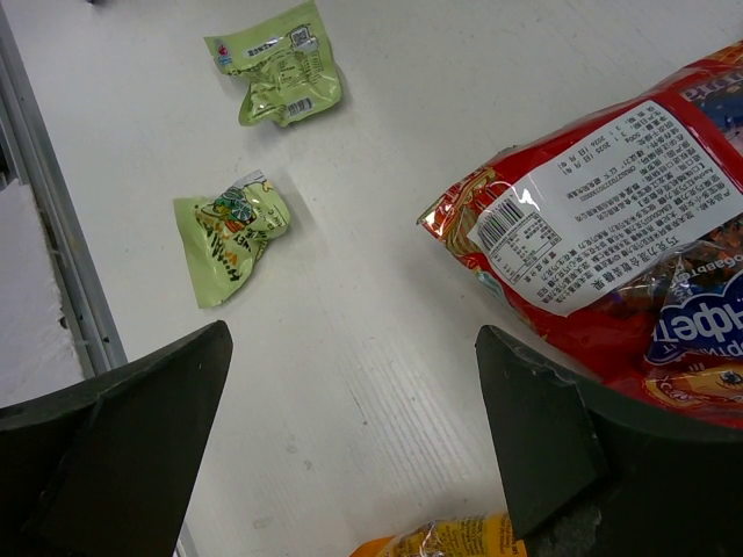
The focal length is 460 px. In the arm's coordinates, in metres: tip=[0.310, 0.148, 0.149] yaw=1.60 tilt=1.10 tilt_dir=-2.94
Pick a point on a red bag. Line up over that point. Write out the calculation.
Red bag: at (601, 226)
Going straight down, the gripper lands at: (433, 353)
Gap right in the picture ≈ 0.085 m
Gap up in the picture ≈ 0.047 m
Picture right, in the arm's axes = (cos(yaw), sin(yaw)) = (cos(1.60), sin(1.60)) = (-0.029, 1.000)
Picture up, in the arm's axes = (-sin(yaw), cos(yaw)) = (-1.000, -0.029)
Move = gap right × picture right + gap up × picture up = 0.085 × (-0.029, 1.000) + 0.047 × (-1.000, -0.029) = (-0.049, 0.084) m
Goal = tip + move = (0.310, 0.148) + (-0.049, 0.084) = (0.261, 0.232) m
Length of the move = √((-0.049)² + 0.084²) = 0.097 m
Already lined up (within 0.02 m)? 0.097 ≥ 0.02, so no
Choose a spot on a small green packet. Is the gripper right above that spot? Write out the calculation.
Small green packet: at (285, 55)
Going straight down, the gripper lands at: (433, 353)
Gap right in the picture ≈ -0.104 m
Gap up in the picture ≈ 0.216 m
Picture right, in the arm's axes = (cos(yaw), sin(yaw)) = (cos(1.60), sin(1.60)) = (-0.029, 1.000)
Picture up, in the arm's axes = (-sin(yaw), cos(yaw)) = (-1.000, -0.029)
Move = gap right × picture right + gap up × picture up = -0.104 × (-0.029, 1.000) + 0.216 × (-1.000, -0.029) = (-0.213, -0.110) m
Goal = tip + move = (0.310, 0.148) + (-0.213, -0.110) = (0.097, 0.038) m
Length of the move = √((-0.213)² + (-0.110)²) = 0.240 m
Lined up (within 0.02 m)? 0.240 ≥ 0.02, so no
